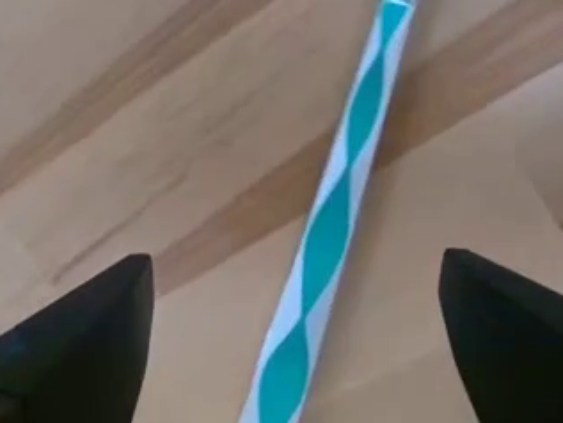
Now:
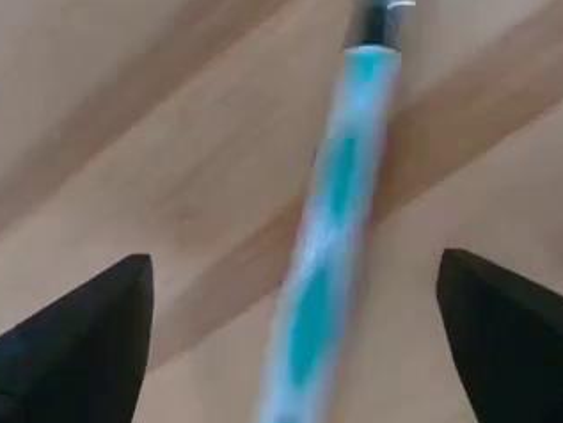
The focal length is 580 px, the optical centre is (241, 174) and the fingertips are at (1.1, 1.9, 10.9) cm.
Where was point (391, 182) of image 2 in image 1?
[408, 125]
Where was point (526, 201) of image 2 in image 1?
[523, 148]
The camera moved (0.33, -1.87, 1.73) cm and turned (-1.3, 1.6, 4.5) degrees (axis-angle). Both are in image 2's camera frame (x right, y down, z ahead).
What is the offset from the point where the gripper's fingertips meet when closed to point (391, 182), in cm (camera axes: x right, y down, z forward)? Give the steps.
Same point in image 1: (408, 125)
Lens distortion: small
Corrected for the turn = (408, 125) rotated by (1.3, -1.6, -4.5) degrees = (386, 100)
Shift in y = 100 - 182 = -82 px
Pixels from centre = 100 - 174 = -74 px
Depth = (focal length × move down - pixels from centre × move ahead) / shift = (580 × (-1.87) - (-74) × 1.73) / (-82) = (-1084.6 - (-128.02)) / (-82) = -956.58 / (-82) = 11.7 cm
Right of the camera = (x - centre x) × depth / focal length = (391 - 241) × 11.7 / 580 = 3.0 cm
Down from the camera = (y - centre y) × depth / focal length = (182 - 174) × 11.7 / 580 = 0.2 cm
Offset = (right, down, depth) - fingertips = (3.0, 0.2, 11.7) - (1.1, 1.9, 10.9) = (1.9, -1.7, 0.8) cm
Between the fingers? maybe
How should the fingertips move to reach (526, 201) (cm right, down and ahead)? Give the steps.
Same point in image 1: (523, 148)
Lens distortion: small
Corrected for the turn = (523, 148) rotated by (1.3, -1.6, -4.5) degrees = (500, 114)
Shift in y = 114 - 201 = -87 px
Pixels from centre = 114 - 174 = -60 px
Depth = (focal length × move down - pixels from centre × move ahead) / shift = (580 × (-1.87) - (-60) × 1.73) / (-87) = (-1084.6 - (-103.8)) / (-87) = -980.8 / (-87) = 11.3 cm
Right of the camera = (x - centre x) × depth / focal length = (526 - 241) × 11.3 / 580 = 5.6 cm
Down from the camera = (y - centre y) × depth / focal length = (201 - 174) × 11.3 / 580 = 0.5 cm
Offset = (right, down, depth) - fingertips = (5.6, 0.5, 11.3) - (1.1, 1.9, 10.9) = (4.5, -1.4, 0.4) cm
Between the fingers? maybe
